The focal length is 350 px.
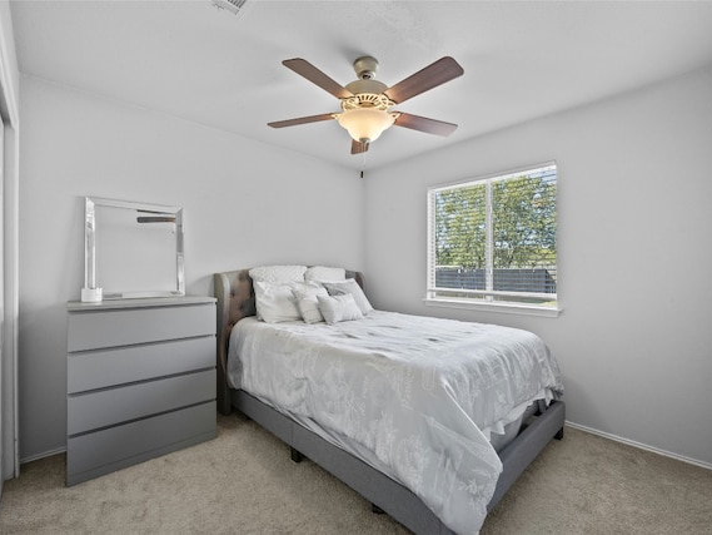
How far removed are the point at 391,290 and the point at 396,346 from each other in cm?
215

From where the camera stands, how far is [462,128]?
314cm

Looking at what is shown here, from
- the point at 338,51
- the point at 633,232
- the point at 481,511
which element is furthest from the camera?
the point at 633,232

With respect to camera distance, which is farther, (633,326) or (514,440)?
(633,326)

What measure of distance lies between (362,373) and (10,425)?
213cm

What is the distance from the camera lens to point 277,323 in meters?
2.86

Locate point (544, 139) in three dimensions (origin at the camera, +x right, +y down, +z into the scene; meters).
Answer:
(1.60, -1.08, 2.94)

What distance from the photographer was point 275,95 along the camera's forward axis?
255cm

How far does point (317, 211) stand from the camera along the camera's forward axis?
13.1 feet

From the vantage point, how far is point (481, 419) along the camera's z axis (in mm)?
1701

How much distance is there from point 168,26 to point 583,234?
122 inches

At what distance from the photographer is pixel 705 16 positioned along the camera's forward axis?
5.86ft

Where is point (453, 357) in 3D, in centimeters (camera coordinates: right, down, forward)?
(51, 47, 183)

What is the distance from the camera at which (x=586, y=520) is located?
1717mm

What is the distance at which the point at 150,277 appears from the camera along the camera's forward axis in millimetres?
2770

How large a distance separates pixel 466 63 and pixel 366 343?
1.86 meters

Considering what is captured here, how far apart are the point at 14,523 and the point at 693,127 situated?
4.47 metres

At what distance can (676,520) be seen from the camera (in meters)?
1.73

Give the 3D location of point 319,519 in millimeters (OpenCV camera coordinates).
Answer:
(-180, 1249, 1722)

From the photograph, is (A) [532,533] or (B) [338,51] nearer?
(A) [532,533]

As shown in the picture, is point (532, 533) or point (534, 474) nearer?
point (532, 533)

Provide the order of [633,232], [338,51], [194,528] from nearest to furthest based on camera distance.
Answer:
[194,528]
[338,51]
[633,232]

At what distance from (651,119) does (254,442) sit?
3.60m
